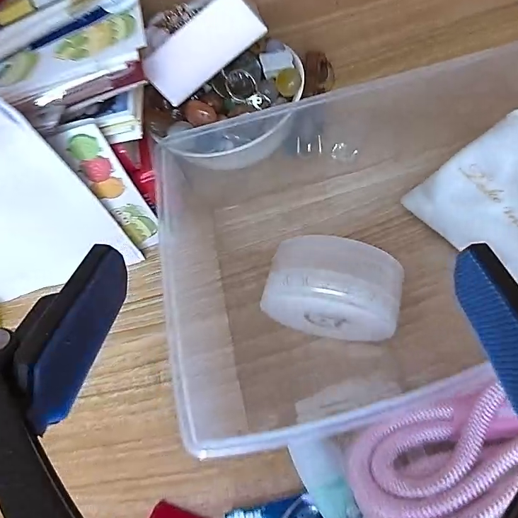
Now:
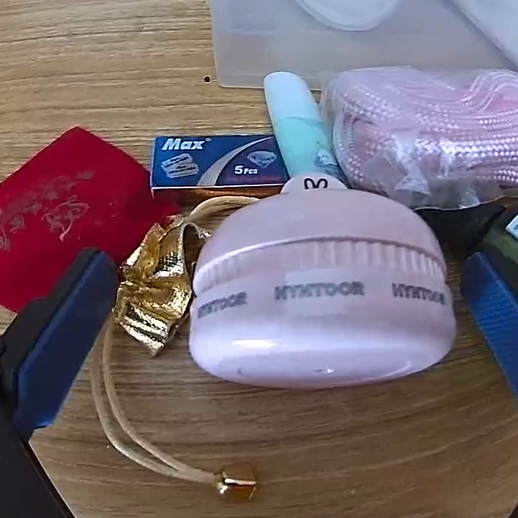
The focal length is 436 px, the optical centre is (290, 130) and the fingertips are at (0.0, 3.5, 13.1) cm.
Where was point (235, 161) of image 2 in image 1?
out of view
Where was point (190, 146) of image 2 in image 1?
[252, 517]
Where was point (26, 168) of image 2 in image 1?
out of view
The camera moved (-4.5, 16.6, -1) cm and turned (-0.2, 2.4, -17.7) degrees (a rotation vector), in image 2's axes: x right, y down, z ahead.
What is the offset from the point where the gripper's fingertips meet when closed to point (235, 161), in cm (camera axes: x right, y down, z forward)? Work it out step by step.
Match in image 1: out of view, so can't triangulate
Depth ≈ 15.1 cm
Right of the camera = (x − centre x) × depth ÷ focal length = (235 − 290) × 15.1 ÷ 436 = -1.9 cm
Down from the camera = (y − centre y) × depth ÷ focal length = (161 − 130) × 15.1 ÷ 436 = 1.1 cm
Offset = (right, down, depth) − fingertips = (-1.9, 1.1, 15.1) − (0.0, 3.5, 13.1) = (-1.9, -2.4, 2.0) cm
Between the fingers? no
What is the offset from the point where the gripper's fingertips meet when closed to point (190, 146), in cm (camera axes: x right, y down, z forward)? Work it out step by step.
Match in image 1: (252, 517)
Lens distortion: too large to triangulate
Depth ≈ 15.5 cm
Right of the camera = (x − centre x) × depth ÷ focal length = (190 − 290) × 15.5 ÷ 436 = -3.6 cm
Down from the camera = (y − centre y) × depth ÷ focal length = (146 − 130) × 15.5 ÷ 436 = 0.6 cm
Offset = (right, down, depth) − fingertips = (-3.6, 0.6, 15.5) − (0.0, 3.5, 13.1) = (-3.6, -2.9, 2.4) cm
Between the fingers? no
